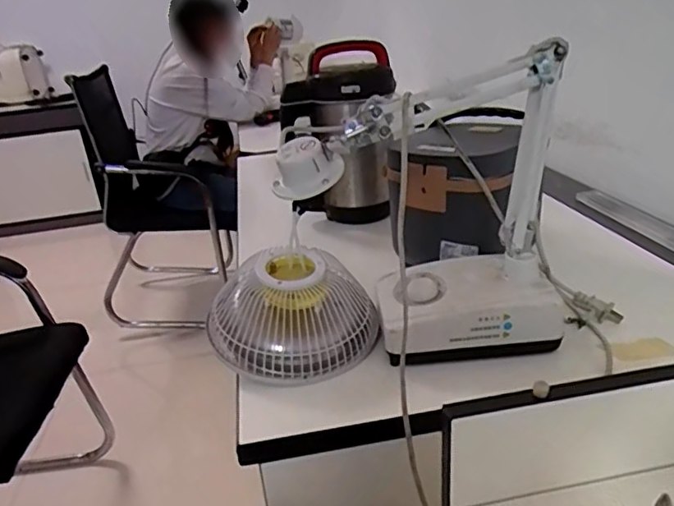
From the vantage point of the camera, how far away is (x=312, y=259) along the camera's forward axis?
0.647 metres

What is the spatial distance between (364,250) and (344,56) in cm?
34.6

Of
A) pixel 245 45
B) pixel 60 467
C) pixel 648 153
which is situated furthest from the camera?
pixel 245 45

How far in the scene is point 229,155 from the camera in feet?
8.097

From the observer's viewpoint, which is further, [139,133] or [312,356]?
[139,133]

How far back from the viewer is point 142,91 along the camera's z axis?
2303 mm

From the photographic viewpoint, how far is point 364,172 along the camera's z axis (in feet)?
3.302

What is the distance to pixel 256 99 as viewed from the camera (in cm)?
224.8

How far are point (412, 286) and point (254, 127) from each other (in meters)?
1.694

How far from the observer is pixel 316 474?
0.543 metres

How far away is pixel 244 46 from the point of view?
2305 mm

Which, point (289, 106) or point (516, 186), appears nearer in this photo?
point (516, 186)

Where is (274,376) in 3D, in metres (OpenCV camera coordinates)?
(-0.066, 0.132, 0.599)

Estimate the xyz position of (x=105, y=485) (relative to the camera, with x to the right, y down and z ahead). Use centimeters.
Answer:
(-65.7, 65.9, 159.3)

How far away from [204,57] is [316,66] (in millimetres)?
1515

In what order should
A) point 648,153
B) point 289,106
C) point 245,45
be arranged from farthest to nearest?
point 245,45 > point 648,153 > point 289,106

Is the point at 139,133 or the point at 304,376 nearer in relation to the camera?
the point at 304,376

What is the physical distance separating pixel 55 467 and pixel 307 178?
4.760 feet

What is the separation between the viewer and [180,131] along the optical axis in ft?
7.250

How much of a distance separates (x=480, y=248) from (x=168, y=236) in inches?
80.21

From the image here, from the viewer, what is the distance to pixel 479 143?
827 mm

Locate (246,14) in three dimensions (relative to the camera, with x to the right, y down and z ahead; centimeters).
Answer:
(-35.3, -93.3, 219.6)

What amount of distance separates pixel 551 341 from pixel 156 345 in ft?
6.714
